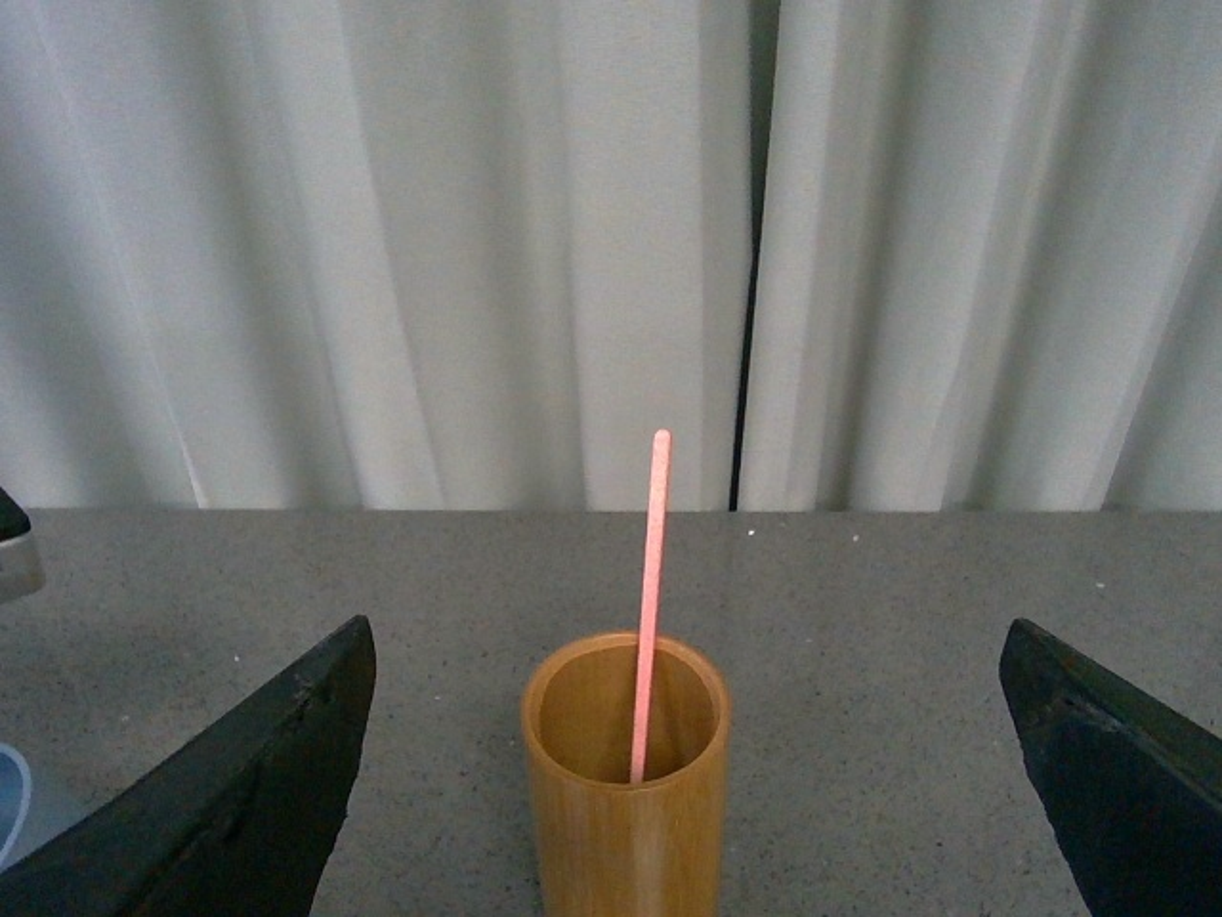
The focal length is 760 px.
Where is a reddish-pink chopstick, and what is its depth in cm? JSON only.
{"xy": [659, 469], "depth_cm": 31.0}
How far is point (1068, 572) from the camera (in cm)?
57.1
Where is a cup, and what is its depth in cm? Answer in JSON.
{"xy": [625, 849], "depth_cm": 27.0}
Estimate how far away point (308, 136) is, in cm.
50.0
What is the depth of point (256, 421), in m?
0.635
